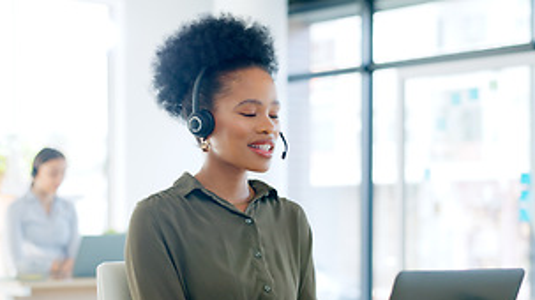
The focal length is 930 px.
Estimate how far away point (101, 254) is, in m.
3.92
